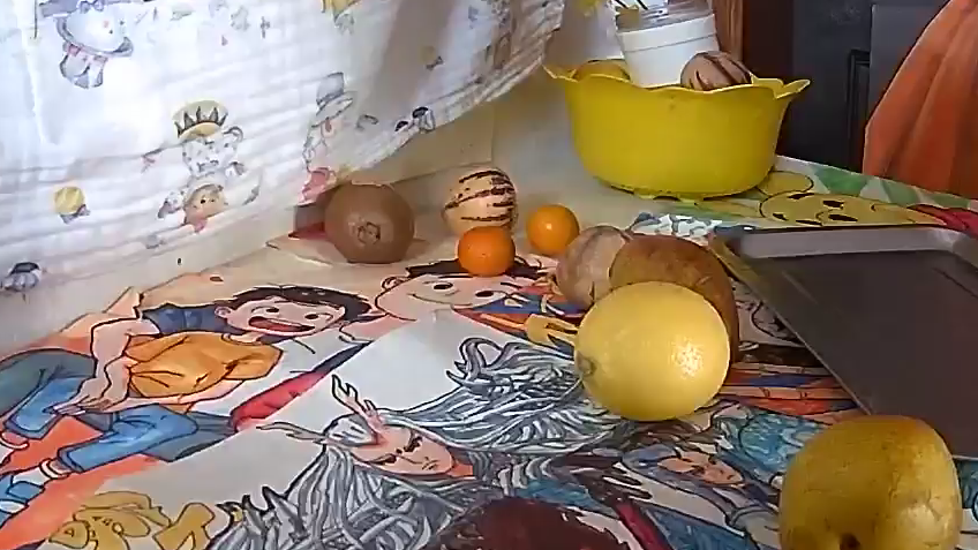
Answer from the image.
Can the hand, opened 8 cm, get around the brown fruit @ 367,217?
yes
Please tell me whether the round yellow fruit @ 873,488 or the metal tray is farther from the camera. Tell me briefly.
Probably the metal tray.
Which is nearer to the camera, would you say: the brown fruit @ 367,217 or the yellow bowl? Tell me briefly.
It looks like the brown fruit is nearer.
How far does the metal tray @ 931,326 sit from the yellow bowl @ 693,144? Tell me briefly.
Straight line: 26.6 cm.
